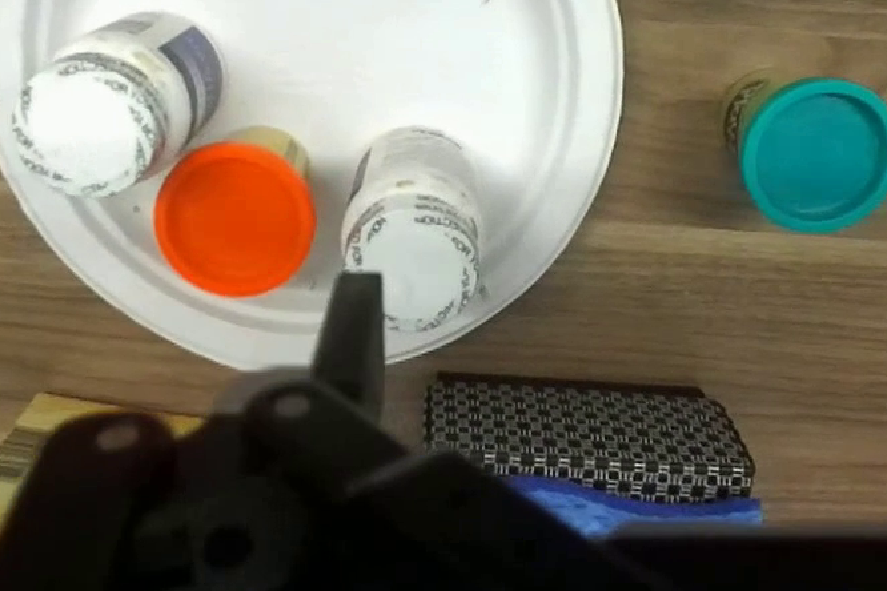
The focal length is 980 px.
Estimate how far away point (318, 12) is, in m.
0.348
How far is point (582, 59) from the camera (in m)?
0.335
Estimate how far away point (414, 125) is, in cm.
36.1
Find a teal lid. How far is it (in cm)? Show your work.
Pixel: (823, 139)
Edges: (821, 79), (821, 230)
Span in pixels = 230 − 79 = 151 px
Real span ≈ 5.0 cm
Depth = focal length × real span ÷ span in pixels = 980 × 5.0 ÷ 151 = 32.5 cm
